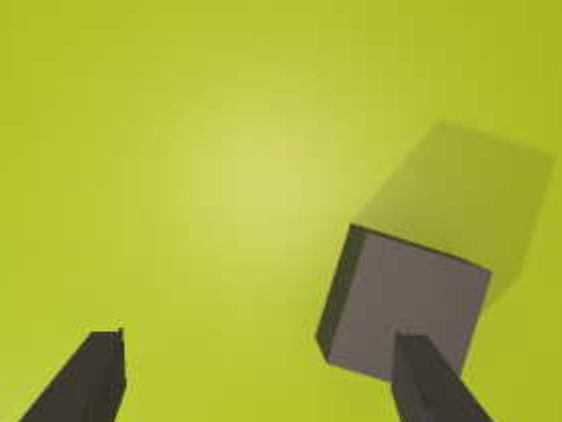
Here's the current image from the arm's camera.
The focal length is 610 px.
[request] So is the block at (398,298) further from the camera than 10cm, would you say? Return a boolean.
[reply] True
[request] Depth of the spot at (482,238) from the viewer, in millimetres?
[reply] 249mm.
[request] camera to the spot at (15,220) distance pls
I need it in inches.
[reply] 9.2in.
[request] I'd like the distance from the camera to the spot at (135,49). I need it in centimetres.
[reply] 23.2cm.
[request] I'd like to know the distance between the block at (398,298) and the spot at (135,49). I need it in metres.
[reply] 0.136m.
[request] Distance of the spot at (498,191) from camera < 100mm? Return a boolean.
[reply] False
